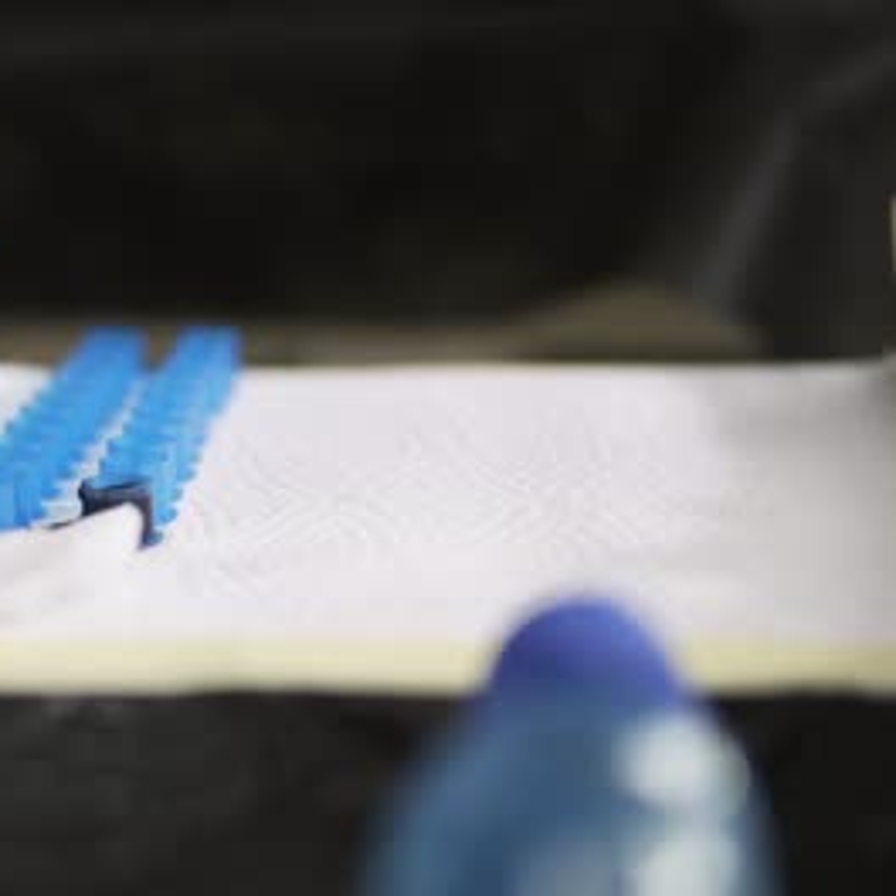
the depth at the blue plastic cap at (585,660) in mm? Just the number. 398
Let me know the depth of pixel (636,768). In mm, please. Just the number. 382
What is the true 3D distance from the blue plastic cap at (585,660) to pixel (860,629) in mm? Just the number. 108
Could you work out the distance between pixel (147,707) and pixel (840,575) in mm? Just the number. 135
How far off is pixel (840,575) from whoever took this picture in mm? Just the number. 508
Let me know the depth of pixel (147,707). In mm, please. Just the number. 478
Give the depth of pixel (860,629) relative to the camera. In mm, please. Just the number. 484
